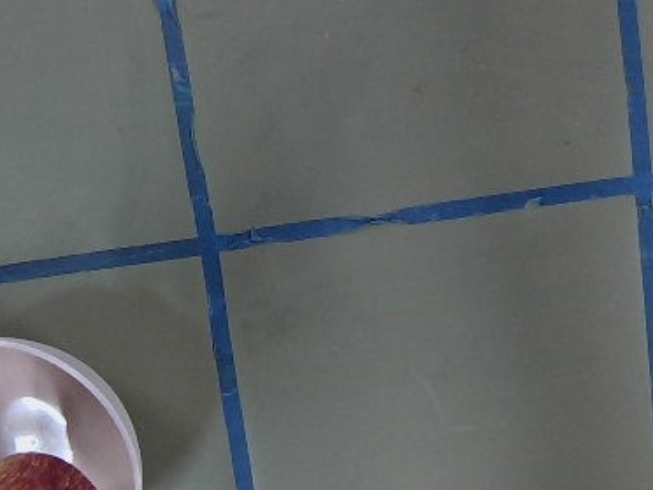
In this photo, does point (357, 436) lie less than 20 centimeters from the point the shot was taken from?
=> no
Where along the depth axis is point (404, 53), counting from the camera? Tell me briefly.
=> 43.3 centimeters.
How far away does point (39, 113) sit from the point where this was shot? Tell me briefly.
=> Maybe 43.4 centimeters.
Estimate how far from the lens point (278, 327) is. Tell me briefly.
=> 44.9 centimeters, roughly.
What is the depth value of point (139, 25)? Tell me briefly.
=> 43.0 centimeters.
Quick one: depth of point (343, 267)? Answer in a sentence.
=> It's 44.5 centimeters away.
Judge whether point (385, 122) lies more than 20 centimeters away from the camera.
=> yes
